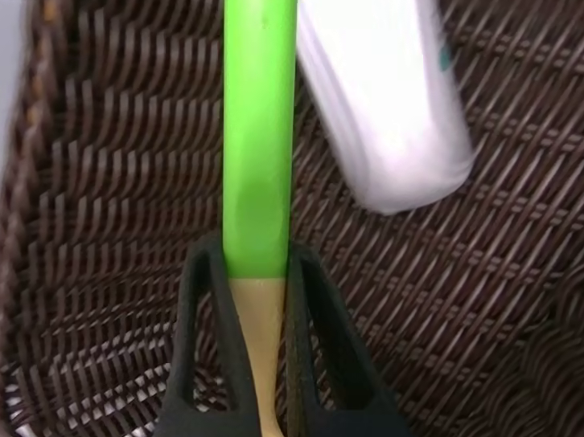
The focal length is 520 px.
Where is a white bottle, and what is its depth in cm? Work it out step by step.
Pixel: (372, 51)
Endpoints: (315, 102), (451, 70)
Span in pixels = sqrt((451 - 315)^2 + (102 - 70)^2) = 140 px
Real span ≈ 3.7 cm
Distance = focal length * real span / span in pixels = 520 * 3.7 / 140 = 13.7 cm
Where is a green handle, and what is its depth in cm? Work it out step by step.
Pixel: (258, 161)
Endpoints: (223, 127), (292, 128)
Span in pixels = sqrt((292 - 223)^2 + (128 - 127)^2) = 69 px
Real span ≈ 1.4 cm
Distance = focal length * real span / span in pixels = 520 * 1.4 / 69 = 10.6 cm
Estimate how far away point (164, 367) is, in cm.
26.1
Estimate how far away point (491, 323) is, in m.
0.18
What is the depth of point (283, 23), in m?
0.10
